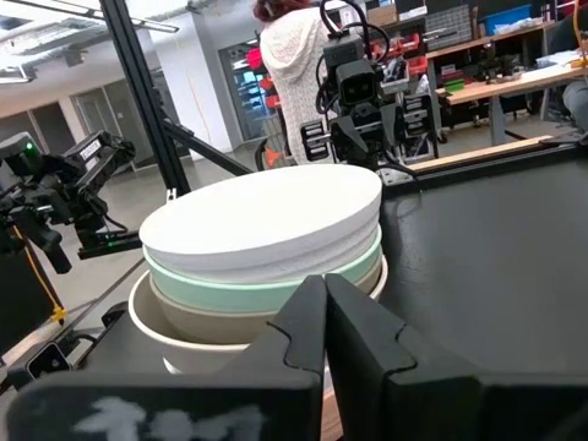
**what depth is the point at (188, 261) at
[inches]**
roughly 8.2in

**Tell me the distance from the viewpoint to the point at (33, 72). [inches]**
roughly 162.7in

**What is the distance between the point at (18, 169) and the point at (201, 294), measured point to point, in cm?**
roughly 60.4cm

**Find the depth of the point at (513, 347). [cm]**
roughly 31.0cm

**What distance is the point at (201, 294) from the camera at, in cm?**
roughly 21.3cm

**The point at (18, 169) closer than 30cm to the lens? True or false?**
false

